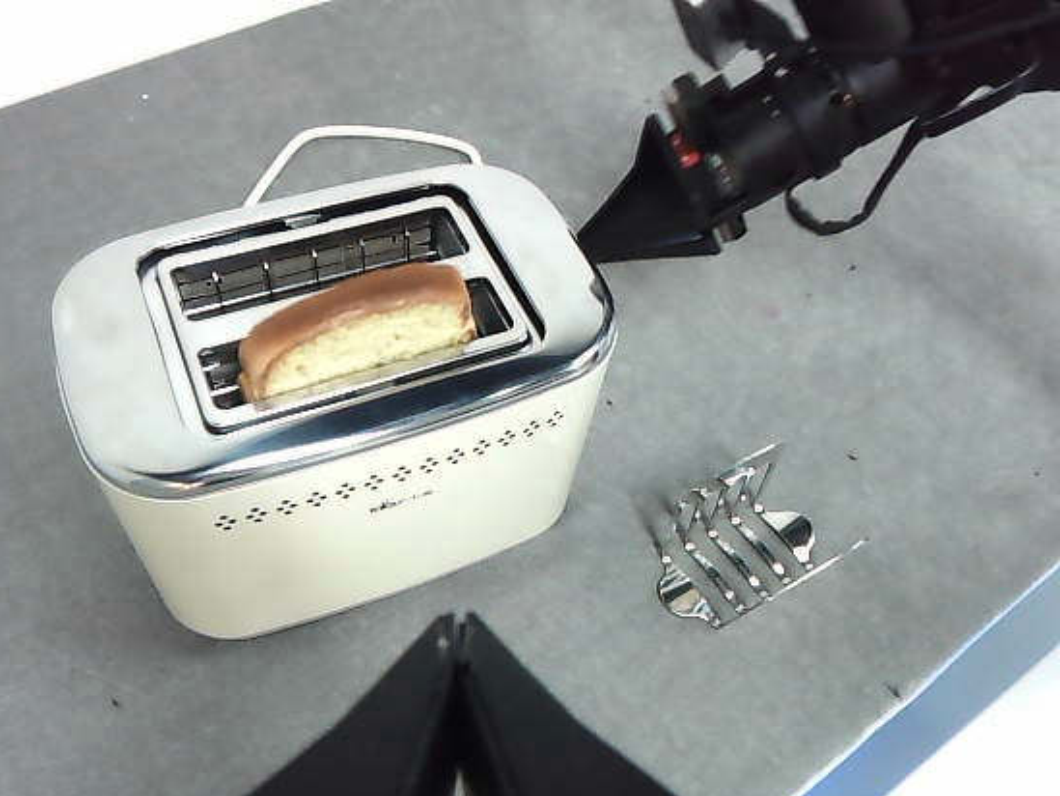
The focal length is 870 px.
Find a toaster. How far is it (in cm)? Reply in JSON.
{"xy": [367, 503], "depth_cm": 39.9}
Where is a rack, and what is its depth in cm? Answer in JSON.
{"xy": [732, 551], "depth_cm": 54.5}
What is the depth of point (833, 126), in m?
0.485
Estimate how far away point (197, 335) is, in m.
0.382
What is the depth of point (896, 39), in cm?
44.3
